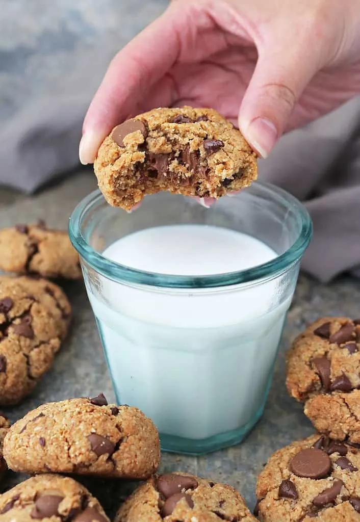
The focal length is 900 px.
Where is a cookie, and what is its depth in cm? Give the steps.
Pixel: (174, 156)
Opposite edges: (94, 164), (251, 150)
Span in the image = sqrt((251 - 94)^2 + (164 - 150)^2) = 158 px
True span ≈ 5.7 cm
Depth = focal length * true span / span in the image = 900 * 5.7 / 158 = 32.5 cm
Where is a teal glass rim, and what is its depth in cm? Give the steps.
Pixel: (189, 281)
Opposite edges: (79, 252), (306, 245)
Span in the image = sqrt((306 - 79)^2 + (252 - 245)^2) = 227 px
True span ≈ 8.2 cm
Depth = focal length * true span / span in the image = 900 * 8.2 / 227 = 32.5 cm
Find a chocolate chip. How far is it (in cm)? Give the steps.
Pixel: (311, 463)
Opposite edges: (289, 463), (331, 464)
Span in the image = sqrt((331 - 289)^2 + (464 - 463)^2) = 42 px
True span ≈ 1.5 cm
Depth = focal length * true span / span in the image = 900 * 1.5 / 42 = 32.1 cm
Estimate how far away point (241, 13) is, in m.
0.387
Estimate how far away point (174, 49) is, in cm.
41.2
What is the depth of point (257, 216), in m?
0.388
